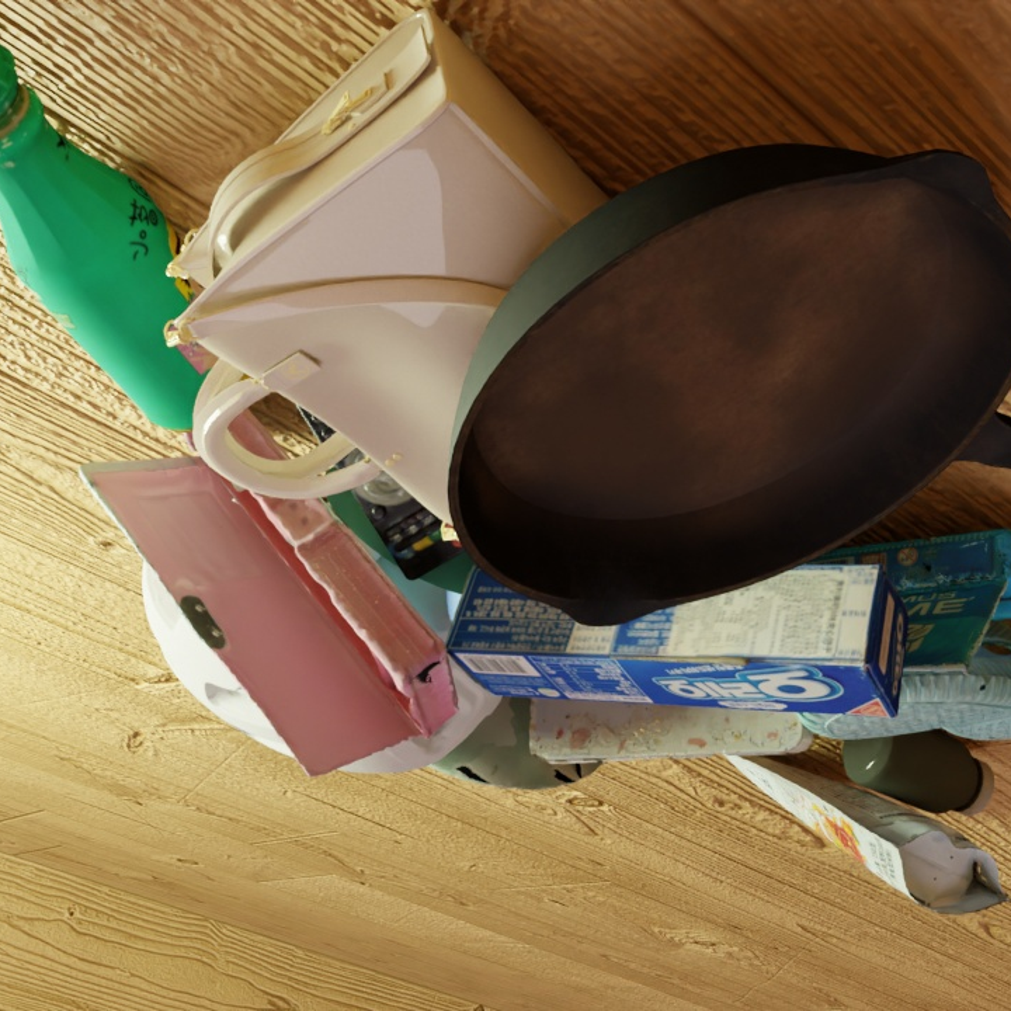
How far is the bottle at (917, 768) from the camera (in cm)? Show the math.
Opposite edges: (843, 767), (993, 774)
Actual span ≈ 11.1 cm
Span in the image = sqrt((993 - 843)^2 + (774 - 767)^2) = 150 px
Focal length ≈ 1290 px
Distance = focal length * actual span / span in the image = 1290 * 11.1 / 150 = 95.5 cm
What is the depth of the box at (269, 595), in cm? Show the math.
Opposite edges: (166, 459), (403, 744)
Actual span ≈ 19.7 cm
Span in the image = sqrt((403 - 166)^2 + (744 - 459)^2) = 371 px
Distance = focal length * actual span / span in the image = 1290 * 19.7 / 371 = 68.5 cm
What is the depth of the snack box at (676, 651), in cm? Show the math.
Opposite edges: (448, 639), (904, 639)
Actual span ≈ 22.5 cm
Span in the image = 904 - 448 = 456 px
Distance = focal length * actual span / span in the image = 1290 * 22.5 / 456 = 63.7 cm
